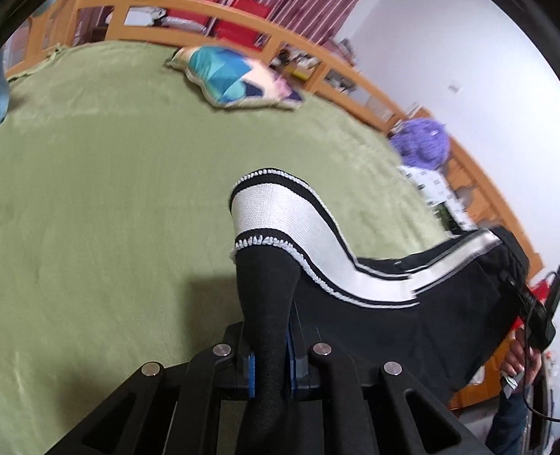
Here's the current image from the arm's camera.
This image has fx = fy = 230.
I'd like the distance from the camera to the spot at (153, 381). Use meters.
0.05 meters

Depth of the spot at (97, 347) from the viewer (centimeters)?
12 centimeters

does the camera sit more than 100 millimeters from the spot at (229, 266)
yes

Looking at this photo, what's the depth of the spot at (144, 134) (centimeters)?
30 centimeters

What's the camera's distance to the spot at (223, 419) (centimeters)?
13 centimeters

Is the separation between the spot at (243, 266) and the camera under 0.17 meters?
yes

